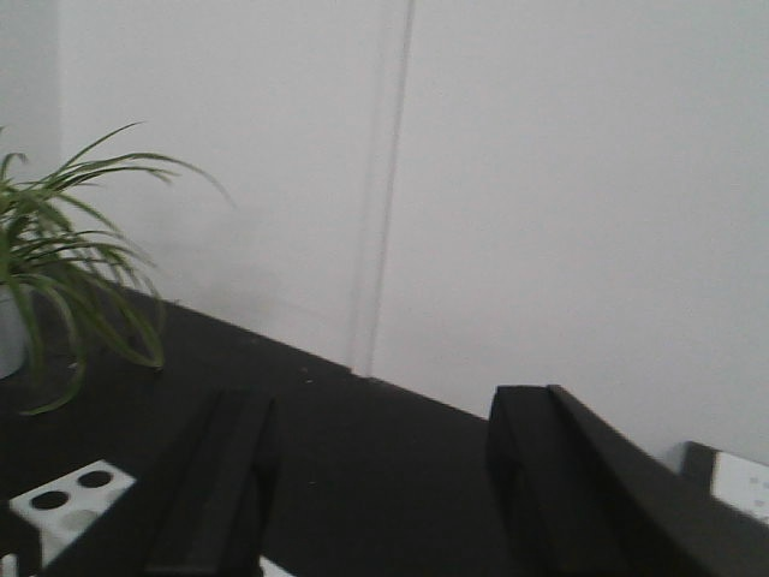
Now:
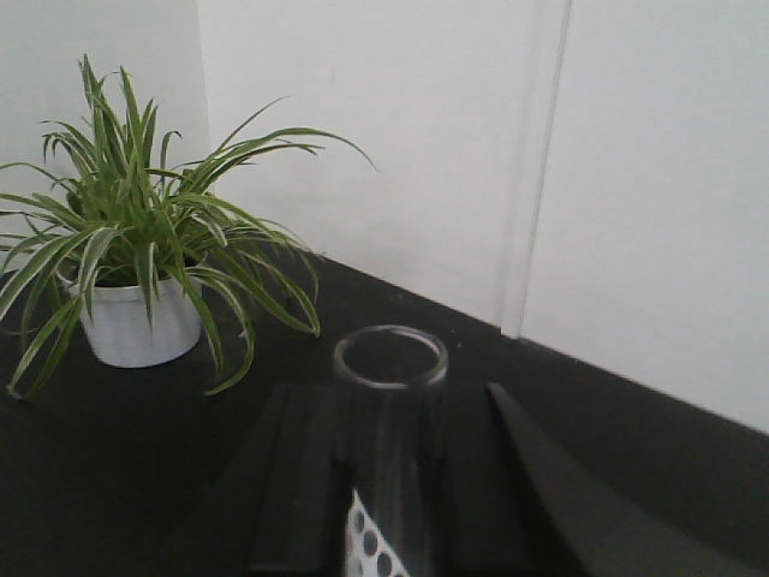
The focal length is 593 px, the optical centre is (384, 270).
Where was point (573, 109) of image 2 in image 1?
[415, 156]
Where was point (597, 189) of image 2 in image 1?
[436, 227]
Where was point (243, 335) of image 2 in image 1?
[73, 367]
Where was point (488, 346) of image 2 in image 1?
[337, 382]
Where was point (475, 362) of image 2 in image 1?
[322, 394]
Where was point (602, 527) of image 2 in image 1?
on the gripper
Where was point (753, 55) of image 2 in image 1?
[554, 112]
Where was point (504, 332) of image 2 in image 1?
[354, 371]
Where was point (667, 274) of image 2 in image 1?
[495, 304]
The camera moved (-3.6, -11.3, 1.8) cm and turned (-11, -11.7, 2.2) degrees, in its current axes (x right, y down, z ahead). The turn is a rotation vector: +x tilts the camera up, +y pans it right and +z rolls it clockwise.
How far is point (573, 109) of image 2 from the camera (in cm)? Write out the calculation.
In image 1: (415, 156)
Lens distortion: small
Without the rotation = (415, 156) rotated by (11, 11.7, -2.2) degrees = (538, 22)
Parallax in y = 22 - 109 = -87 px
Pixels from centre = 22 - 270 = -248 px
Depth = (focal length * move down - pixels from centre * move ahead) / parallax = (593 * (-11.3) - (-248) * 1.8) / (-87) = (-6700.9 - (-446.4)) / (-87) = -6254.5 / (-87) = 71.9 cm
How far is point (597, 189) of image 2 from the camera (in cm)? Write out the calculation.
In image 1: (436, 227)
Lens distortion: small
Without the rotation = (436, 227) rotated by (11, 11.7, -2.2) degrees = (562, 100)
Parallax in y = 100 - 189 = -89 px
Pixels from centre = 100 - 270 = -170 px
Depth = (focal length * move down - pixels from centre * move ahead) / parallax = (593 * (-11.3) - (-170) * 1.8) / (-89) = (-6700.9 - (-306)) / (-89) = -6394.9 / (-89) = 71.9 cm
